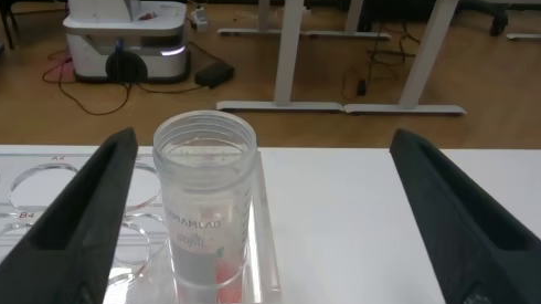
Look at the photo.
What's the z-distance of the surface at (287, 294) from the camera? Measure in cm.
19.6 centimetres.
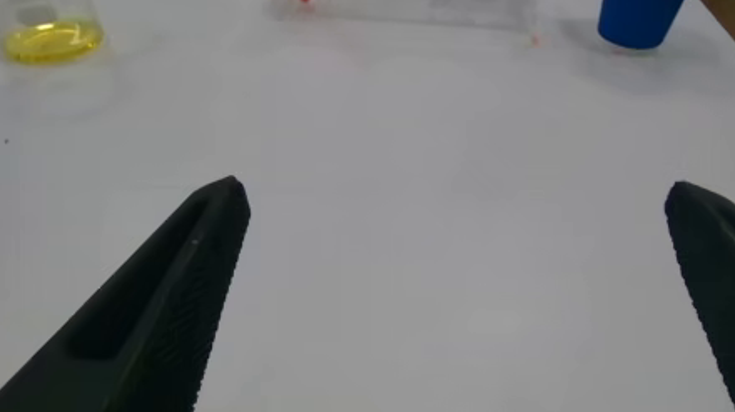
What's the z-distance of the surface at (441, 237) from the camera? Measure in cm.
31.0 centimetres.
